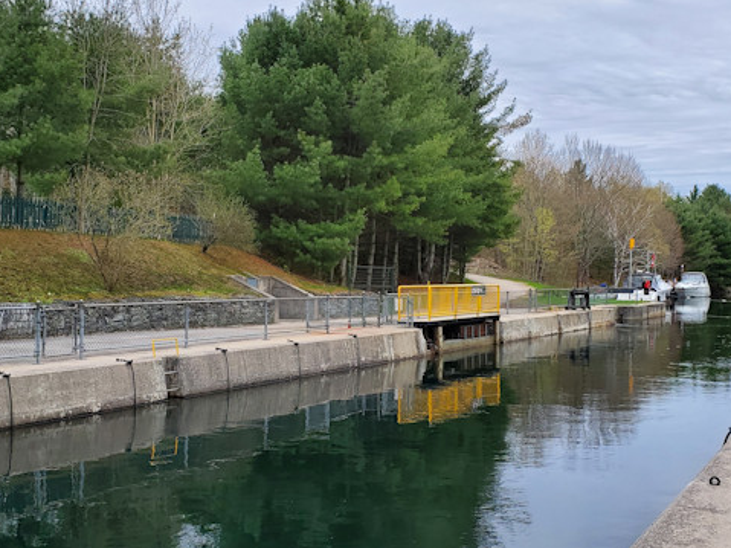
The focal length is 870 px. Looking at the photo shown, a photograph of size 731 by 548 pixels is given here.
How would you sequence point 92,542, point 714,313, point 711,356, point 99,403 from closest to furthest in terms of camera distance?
point 92,542
point 99,403
point 711,356
point 714,313

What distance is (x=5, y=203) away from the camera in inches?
1067

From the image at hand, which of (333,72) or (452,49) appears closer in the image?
(333,72)

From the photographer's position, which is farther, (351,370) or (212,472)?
(351,370)

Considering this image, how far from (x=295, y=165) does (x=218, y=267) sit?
203 inches

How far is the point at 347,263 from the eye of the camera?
131 feet

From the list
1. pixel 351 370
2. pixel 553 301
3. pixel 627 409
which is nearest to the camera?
pixel 627 409

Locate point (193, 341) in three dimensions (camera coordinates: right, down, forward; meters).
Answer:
(-4.19, 1.63, 20.88)

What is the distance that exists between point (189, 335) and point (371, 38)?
62.6 ft

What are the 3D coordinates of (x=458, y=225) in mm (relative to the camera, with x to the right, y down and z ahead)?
(5306, -2789, 49585)

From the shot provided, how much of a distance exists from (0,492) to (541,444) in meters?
9.04

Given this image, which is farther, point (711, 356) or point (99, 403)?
point (711, 356)

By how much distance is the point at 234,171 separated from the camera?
33.8 metres

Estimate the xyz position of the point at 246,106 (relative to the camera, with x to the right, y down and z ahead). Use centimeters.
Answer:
(-498, -701, 3600)

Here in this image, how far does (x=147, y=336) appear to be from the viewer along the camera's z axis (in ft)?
69.8

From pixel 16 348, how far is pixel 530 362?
58.1ft

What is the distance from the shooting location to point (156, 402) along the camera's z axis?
57.1ft

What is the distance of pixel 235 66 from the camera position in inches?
1441

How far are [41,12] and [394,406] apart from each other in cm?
1649

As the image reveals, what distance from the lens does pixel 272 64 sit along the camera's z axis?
36.3 meters

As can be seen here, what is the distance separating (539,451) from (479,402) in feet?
18.7

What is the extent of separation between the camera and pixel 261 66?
3674cm

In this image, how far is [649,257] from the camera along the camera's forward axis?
77.2 meters
